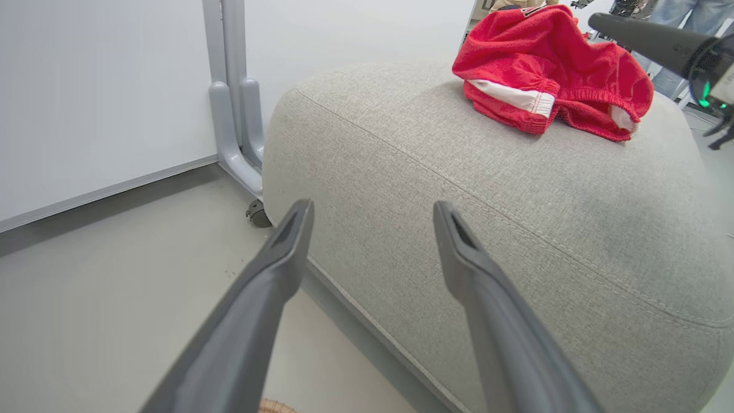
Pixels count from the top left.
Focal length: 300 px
the seat @ column 523, row 216 depth: 9.9in
measured depth of pixel column 490, row 35: 13.1in
pixel column 233, row 332 camera depth: 2.5in
pixel column 47, row 254 camera distance: 19.1in
